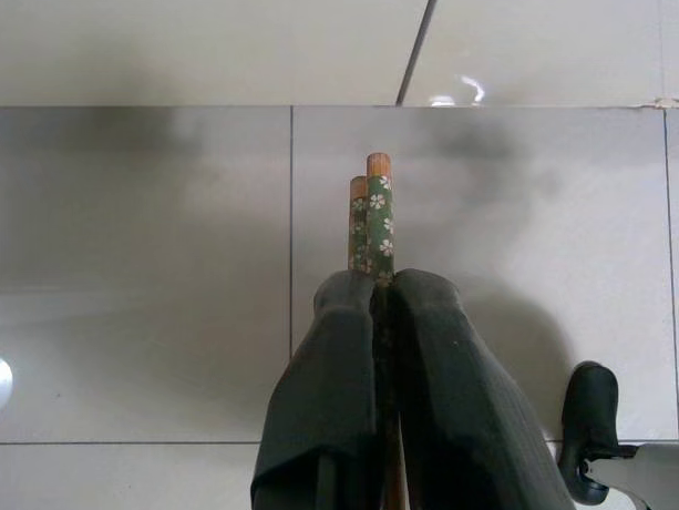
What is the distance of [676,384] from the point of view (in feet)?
2.204

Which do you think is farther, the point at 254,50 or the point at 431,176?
the point at 431,176

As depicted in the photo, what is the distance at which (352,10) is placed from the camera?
40.0cm

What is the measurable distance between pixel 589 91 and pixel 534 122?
4.58 inches

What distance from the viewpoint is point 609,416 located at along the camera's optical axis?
0.640 m

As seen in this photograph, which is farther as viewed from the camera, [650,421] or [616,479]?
[650,421]

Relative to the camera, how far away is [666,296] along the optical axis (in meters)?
0.680

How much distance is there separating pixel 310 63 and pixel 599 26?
0.296m

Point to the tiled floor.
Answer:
(156, 263)

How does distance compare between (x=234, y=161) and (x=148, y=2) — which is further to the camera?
(x=234, y=161)

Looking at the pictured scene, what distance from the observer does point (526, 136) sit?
69.0 centimetres

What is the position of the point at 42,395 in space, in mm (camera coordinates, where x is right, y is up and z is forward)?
(-452, -213, 685)

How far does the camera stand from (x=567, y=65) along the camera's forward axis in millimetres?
505

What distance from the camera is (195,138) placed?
27.37 inches

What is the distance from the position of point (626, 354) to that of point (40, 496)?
0.915 m

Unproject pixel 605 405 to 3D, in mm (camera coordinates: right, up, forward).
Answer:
(389, -220, 645)

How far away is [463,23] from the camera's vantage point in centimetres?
41.8

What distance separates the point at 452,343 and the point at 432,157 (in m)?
0.656
